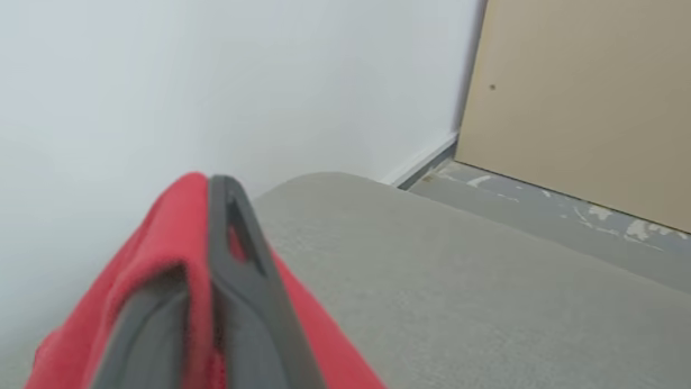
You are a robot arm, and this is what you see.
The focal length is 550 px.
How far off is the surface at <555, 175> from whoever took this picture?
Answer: 4.7ft.
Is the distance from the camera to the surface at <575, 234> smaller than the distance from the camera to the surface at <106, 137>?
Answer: Nope.
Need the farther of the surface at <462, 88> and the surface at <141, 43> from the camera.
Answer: The surface at <462, 88>.
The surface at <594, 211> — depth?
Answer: 4.6ft.
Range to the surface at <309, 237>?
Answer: 1.9ft.
